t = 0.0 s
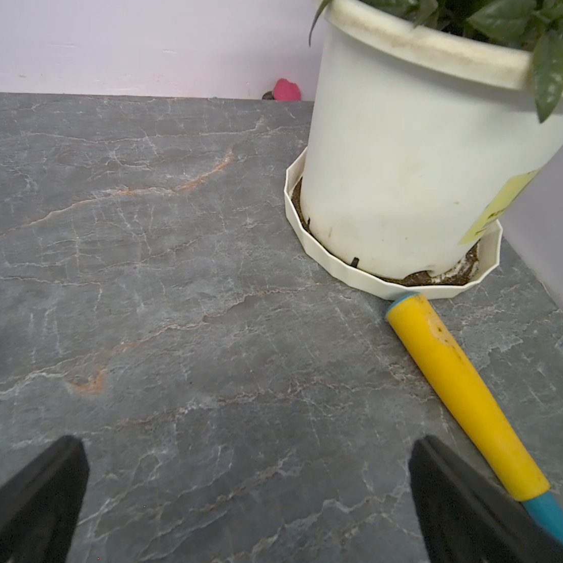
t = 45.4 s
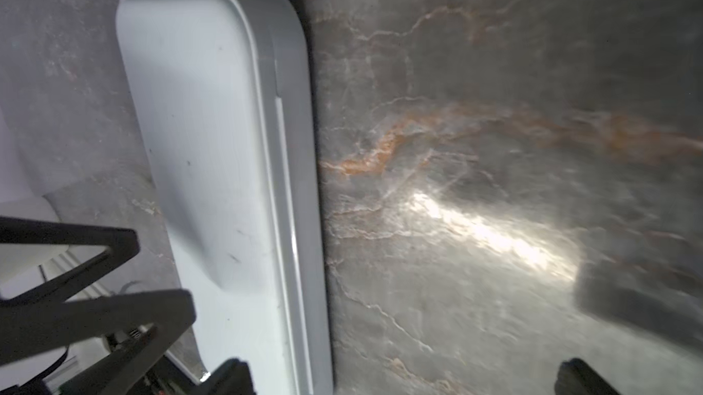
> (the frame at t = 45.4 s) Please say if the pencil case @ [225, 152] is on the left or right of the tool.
Left.
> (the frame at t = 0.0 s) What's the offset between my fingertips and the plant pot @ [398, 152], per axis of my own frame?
Right 7.7 centimeters, up 5.9 centimeters and forward 11.7 centimeters.
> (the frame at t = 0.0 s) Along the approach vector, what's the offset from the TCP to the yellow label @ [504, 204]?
12.3 centimeters.
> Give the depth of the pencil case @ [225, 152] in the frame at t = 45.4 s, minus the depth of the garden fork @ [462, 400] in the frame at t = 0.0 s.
-5.1 centimeters.
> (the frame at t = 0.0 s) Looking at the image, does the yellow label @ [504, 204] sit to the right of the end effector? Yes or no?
Yes.
